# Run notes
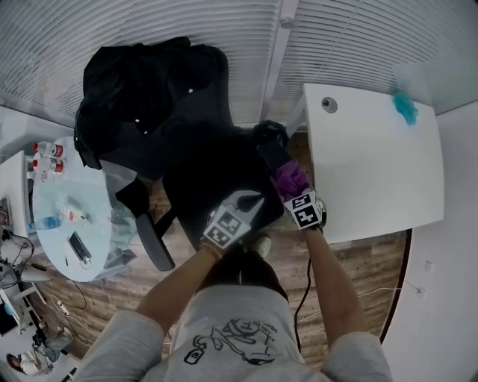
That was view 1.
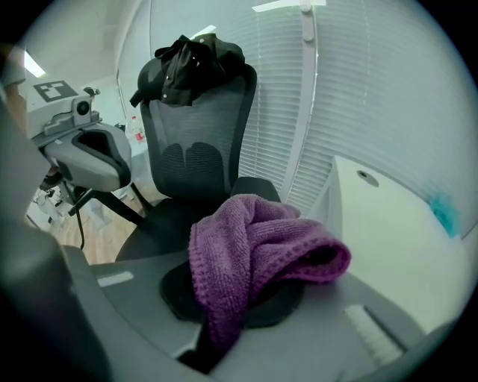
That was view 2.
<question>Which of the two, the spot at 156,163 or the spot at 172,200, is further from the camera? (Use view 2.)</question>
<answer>The spot at 172,200</answer>
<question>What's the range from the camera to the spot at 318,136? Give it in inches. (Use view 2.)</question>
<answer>11.9 inches</answer>
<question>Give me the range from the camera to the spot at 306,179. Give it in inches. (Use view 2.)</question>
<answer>16.0 inches</answer>
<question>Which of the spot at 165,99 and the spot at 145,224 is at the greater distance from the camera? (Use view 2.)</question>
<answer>The spot at 145,224</answer>
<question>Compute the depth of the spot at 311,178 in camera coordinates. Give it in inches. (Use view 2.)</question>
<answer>15.4 inches</answer>
